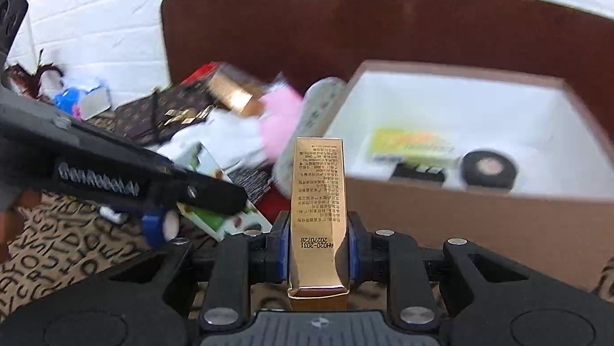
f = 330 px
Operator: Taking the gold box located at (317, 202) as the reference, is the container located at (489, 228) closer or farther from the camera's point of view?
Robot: farther
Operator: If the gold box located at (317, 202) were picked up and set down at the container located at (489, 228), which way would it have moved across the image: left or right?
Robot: right
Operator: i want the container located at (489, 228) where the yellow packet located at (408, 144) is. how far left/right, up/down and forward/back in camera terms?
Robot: left: 8 mm, then up: 62 mm, then forward: 226 mm
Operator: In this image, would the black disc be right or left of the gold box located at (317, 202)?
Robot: right
